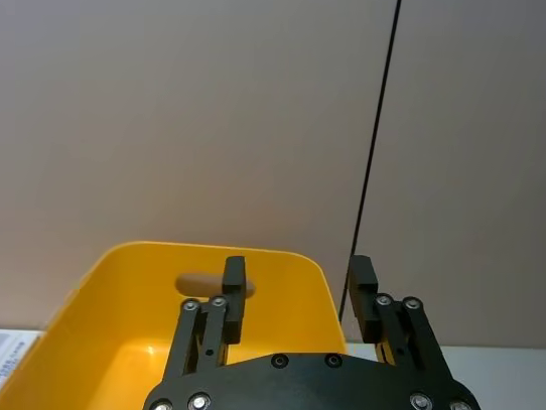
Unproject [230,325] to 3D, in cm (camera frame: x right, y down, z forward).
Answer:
(-1.6, 4.4, 14.7)

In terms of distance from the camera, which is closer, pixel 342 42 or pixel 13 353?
pixel 13 353

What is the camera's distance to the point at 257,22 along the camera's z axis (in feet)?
1.06

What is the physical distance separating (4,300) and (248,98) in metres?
0.33

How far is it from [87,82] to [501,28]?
1.175ft

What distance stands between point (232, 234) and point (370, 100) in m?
0.18

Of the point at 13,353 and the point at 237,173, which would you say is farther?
the point at 237,173

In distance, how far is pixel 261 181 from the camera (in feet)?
1.24

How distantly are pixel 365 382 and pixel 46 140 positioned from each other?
348 millimetres

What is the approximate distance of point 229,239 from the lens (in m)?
0.40

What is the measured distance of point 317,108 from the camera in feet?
1.16

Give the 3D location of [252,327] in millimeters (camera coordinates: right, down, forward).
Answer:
(-21, 127, 414)

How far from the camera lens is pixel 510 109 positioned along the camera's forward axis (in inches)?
14.16

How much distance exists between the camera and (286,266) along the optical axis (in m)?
0.39

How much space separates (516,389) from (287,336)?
0.805ft

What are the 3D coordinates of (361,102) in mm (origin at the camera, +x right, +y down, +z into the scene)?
(79, -93, 353)

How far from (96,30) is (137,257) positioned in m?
0.20

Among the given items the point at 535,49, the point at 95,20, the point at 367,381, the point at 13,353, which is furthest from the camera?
the point at 535,49

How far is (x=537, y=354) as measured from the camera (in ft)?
1.53

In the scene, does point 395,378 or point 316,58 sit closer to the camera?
point 395,378

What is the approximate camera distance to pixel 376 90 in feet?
1.15

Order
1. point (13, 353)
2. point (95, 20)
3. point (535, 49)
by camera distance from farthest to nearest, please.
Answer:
point (535, 49)
point (95, 20)
point (13, 353)

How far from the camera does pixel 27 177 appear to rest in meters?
0.36
